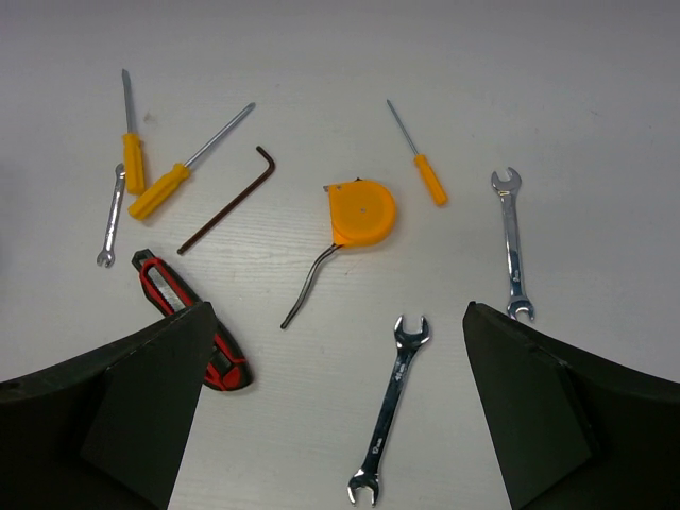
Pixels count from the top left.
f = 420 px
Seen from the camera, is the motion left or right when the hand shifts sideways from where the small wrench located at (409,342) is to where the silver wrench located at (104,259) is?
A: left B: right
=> A: left
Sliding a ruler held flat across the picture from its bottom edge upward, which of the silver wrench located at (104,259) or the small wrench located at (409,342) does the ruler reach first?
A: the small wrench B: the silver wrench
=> A: the small wrench
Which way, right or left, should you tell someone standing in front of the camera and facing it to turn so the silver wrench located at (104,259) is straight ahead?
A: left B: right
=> B: right
